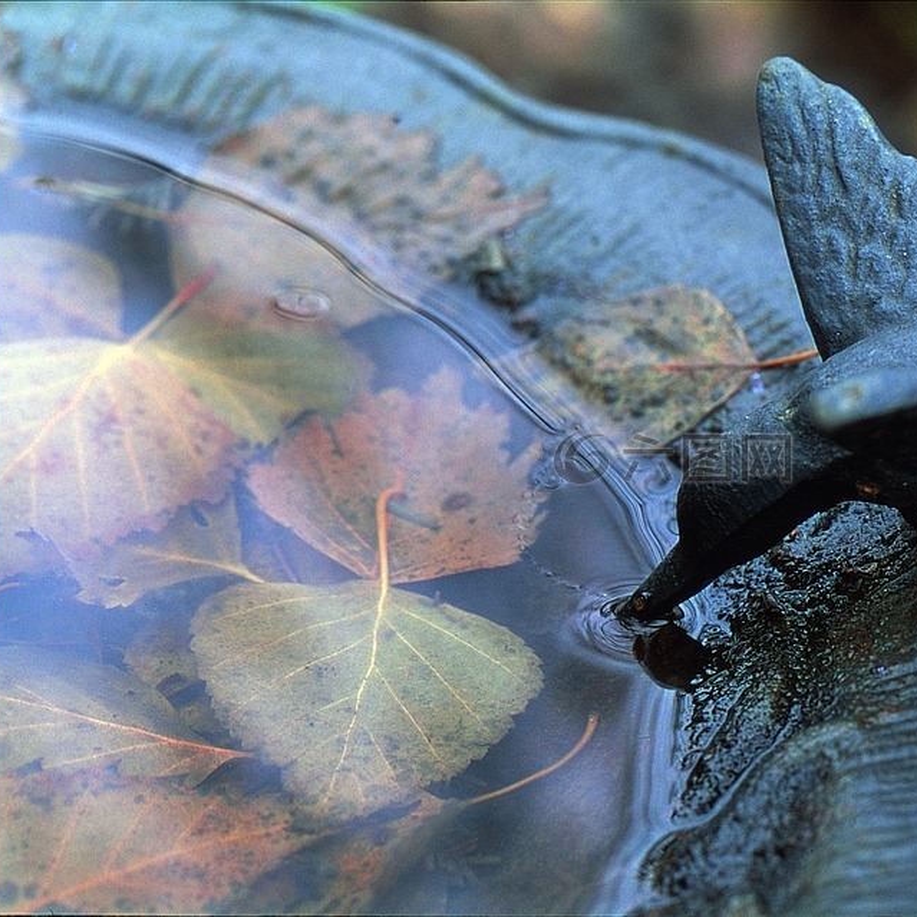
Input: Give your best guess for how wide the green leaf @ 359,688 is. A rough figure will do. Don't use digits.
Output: fifty-two millimetres
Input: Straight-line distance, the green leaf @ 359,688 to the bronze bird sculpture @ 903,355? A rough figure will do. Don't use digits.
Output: one hundred one millimetres
